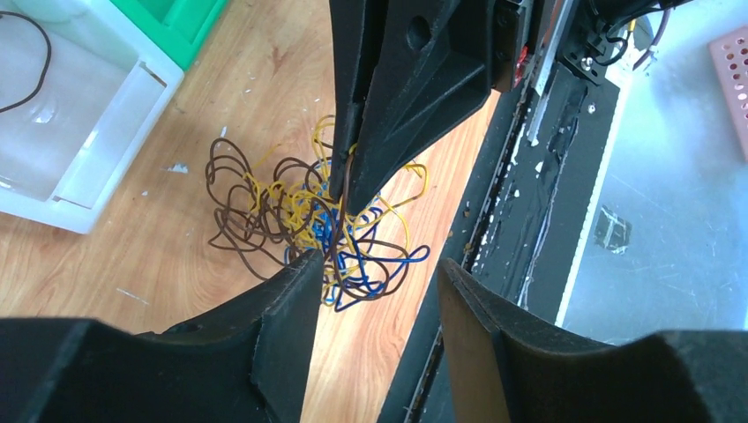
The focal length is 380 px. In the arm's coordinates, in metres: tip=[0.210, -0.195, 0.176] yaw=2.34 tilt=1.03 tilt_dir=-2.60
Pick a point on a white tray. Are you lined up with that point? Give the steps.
White tray: pixel (106, 159)
Where the gripper would land if lowered straight down: (305, 260)
Error right in the picture ≈ -0.130 m
Error up in the picture ≈ 0.057 m
Picture right, in the arm's axes = (cos(yaw), sin(yaw)) = (cos(2.34), sin(2.34)) = (-0.696, 0.718)
Picture up, in the arm's axes = (-sin(yaw), cos(yaw)) = (-0.718, -0.696)
Move = error right × picture right + error up × picture up = -0.130 × (-0.696, 0.718) + 0.057 × (-0.718, -0.696) = (0.050, -0.133) m
New position = tip + move = (0.210, -0.195) + (0.050, -0.133) = (0.260, -0.328) m
Distance to move = √(0.050² + (-0.133)²) = 0.142 m
Lined up (within 0.02 m)? 0.142 ≥ 0.02, so no
